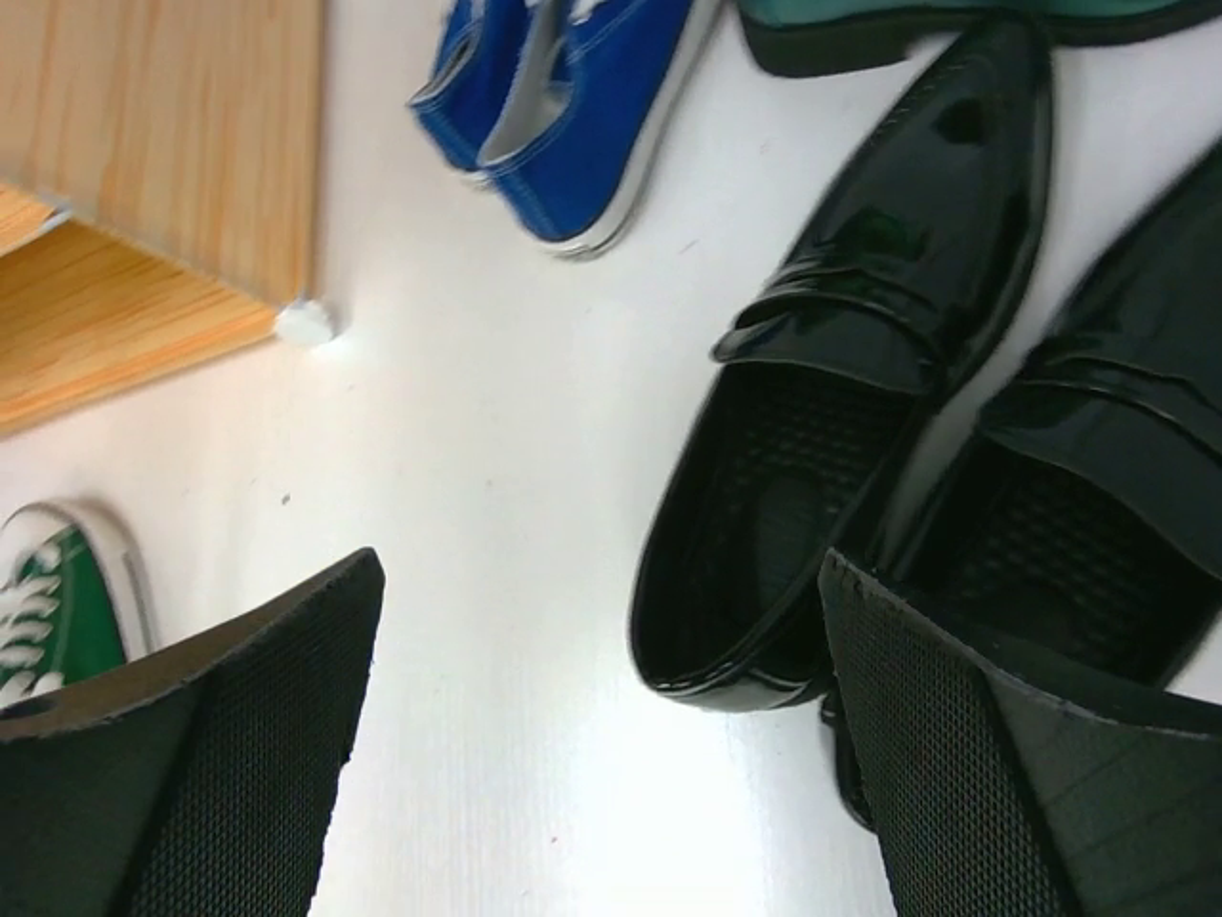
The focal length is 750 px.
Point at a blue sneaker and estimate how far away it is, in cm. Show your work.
Pixel: (604, 67)
Endpoints: (517, 76), (660, 137)
Apparent span = sqrt((660 - 517)**2 + (137 - 76)**2) = 155 px
Real span ~ 7.9 cm
Depth = focal length * real span / apparent span = 750 * 7.9 / 155 = 38.2 cm
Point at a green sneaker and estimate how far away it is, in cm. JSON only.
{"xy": [73, 621], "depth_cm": 47.2}
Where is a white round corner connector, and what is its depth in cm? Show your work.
Pixel: (302, 323)
Endpoints: (275, 322), (335, 322)
Apparent span = 335 - 275 = 60 px
Real span ~ 3.6 cm
Depth = focal length * real span / apparent span = 750 * 3.6 / 60 = 45.0 cm
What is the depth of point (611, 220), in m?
0.387
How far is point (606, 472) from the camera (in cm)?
37.6
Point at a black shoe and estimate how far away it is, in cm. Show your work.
Pixel: (892, 297)
Endpoints: (749, 309), (942, 405)
Apparent span = sqrt((942 - 749)**2 + (405 - 309)**2) = 216 px
Real span ~ 7.7 cm
Depth = focal length * real span / apparent span = 750 * 7.7 / 216 = 26.7 cm
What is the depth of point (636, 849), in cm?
32.7
